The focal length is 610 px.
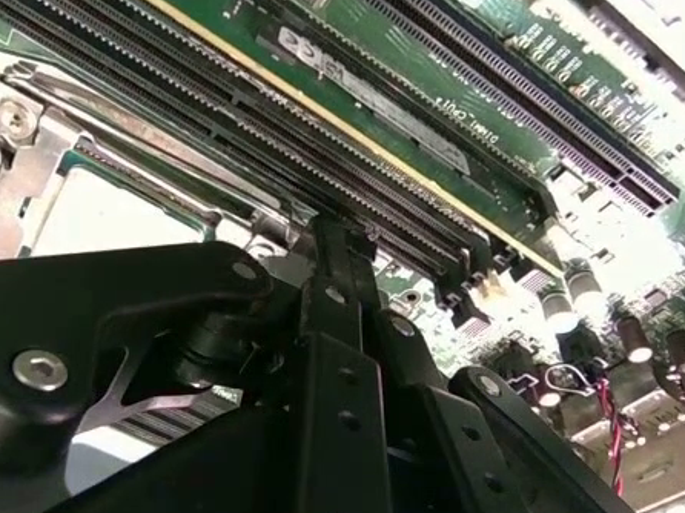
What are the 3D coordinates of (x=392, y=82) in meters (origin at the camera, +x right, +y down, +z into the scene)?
(0.011, -0.038, 0.136)

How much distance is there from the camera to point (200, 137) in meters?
0.145

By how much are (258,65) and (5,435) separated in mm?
69

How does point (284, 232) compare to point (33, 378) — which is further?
point (284, 232)

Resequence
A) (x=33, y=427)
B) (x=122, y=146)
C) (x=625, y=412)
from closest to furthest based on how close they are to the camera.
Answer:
(x=33, y=427), (x=122, y=146), (x=625, y=412)

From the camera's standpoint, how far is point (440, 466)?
3.41 inches

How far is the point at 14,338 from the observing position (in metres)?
0.070

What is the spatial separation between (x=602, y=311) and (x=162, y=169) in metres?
0.128

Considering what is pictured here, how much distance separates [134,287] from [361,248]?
7.1cm

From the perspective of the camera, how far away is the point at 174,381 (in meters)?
0.103

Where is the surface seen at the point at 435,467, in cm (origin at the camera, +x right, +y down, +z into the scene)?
(1.3, 3.1, 8.8)

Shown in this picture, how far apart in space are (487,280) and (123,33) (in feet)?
0.335

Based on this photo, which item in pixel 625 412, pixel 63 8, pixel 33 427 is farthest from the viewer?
pixel 625 412

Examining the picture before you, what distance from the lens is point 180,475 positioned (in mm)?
69

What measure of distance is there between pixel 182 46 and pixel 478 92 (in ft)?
0.216

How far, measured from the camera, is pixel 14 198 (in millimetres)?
151

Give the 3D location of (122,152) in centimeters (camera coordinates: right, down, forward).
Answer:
(-5.4, -2.6, 14.7)

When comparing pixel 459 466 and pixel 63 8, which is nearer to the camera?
pixel 459 466

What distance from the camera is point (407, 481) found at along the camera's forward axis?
87 millimetres

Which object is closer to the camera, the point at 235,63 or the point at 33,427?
the point at 33,427

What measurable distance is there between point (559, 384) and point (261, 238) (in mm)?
103

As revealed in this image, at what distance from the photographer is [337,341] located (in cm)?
9.9

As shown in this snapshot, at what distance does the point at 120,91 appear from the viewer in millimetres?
140
